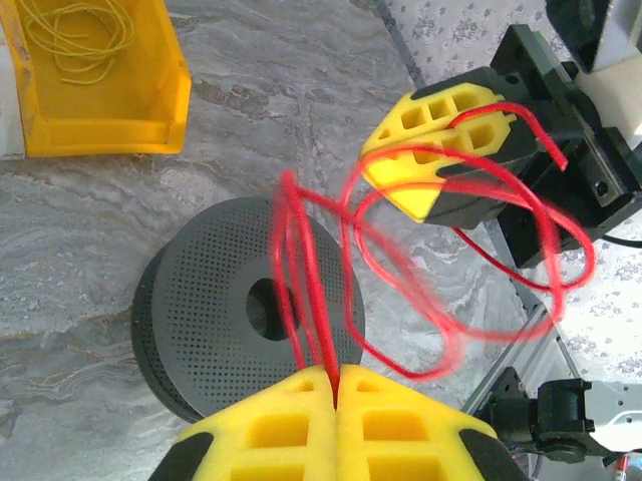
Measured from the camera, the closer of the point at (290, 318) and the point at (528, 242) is the point at (528, 242).
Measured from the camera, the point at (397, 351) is 19.6 inches away.
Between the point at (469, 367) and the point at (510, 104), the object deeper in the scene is the point at (469, 367).
